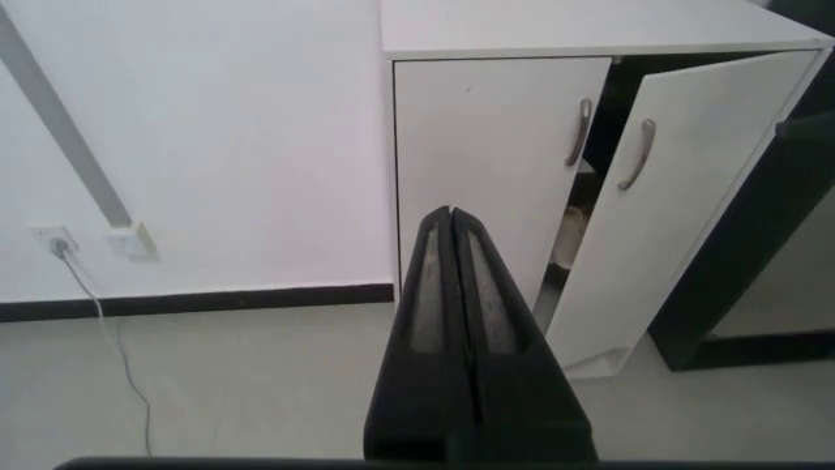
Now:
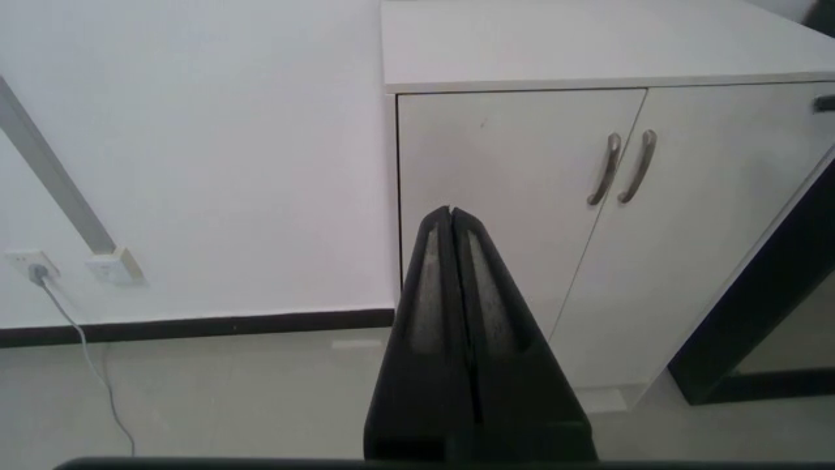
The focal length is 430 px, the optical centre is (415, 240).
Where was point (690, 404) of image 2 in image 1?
[672, 370]
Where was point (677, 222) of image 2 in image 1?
[647, 185]
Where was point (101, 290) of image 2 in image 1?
[117, 264]
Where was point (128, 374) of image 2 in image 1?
[142, 344]
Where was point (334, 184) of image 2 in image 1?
[337, 161]
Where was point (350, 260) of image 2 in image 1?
[351, 235]
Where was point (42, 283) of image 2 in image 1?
[63, 257]
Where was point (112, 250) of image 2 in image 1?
[129, 223]
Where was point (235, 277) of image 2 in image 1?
[243, 251]
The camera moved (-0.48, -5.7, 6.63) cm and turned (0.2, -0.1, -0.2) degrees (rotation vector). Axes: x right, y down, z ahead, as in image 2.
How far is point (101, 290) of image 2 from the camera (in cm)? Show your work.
Match in image 1: (117, 264)
Lens distortion: small
With the camera's turn undone = (117, 264) rotated by (-0.2, 0.1, 0.2) degrees = (118, 264)
Parallax in y = 264 - 290 = -26 px
Pixels from centre = 264 - 240 = 24 px
Depth = (focal length · move down - pixels from centre · move ahead) / parallax = (430 · (-5.7) - 24 · 6.63) / (-26) = (-2451 - 159.12) / (-26) = -2610.12 / (-26) = 100.4 cm
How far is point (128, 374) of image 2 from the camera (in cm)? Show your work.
Match in image 1: (142, 344)
Lens distortion: small
With the camera's turn undone = (142, 344) rotated by (-0.2, 0.1, 0.2) degrees = (142, 345)
Parallax in y = 345 - 374 = -29 px
Pixels from centre = 345 - 240 = 105 px
Depth = (focal length · move down - pixels from centre · move ahead) / parallax = (430 · (-5.7) - 105 · 6.63) / (-29) = (-2451 - 696.15) / (-29) = -3147.15 / (-29) = 108.5 cm
